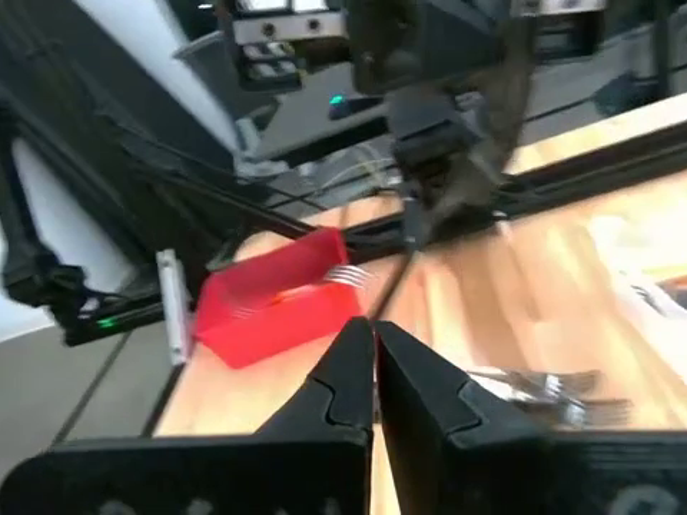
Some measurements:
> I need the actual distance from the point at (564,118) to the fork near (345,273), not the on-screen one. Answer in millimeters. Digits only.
2512
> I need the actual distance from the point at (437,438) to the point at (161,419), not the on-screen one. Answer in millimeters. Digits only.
528
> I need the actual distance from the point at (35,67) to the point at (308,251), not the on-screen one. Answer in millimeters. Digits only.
369
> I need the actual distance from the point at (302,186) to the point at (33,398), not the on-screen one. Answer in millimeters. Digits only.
1891
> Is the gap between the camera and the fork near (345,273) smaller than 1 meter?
yes
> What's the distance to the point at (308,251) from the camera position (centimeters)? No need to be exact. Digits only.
59
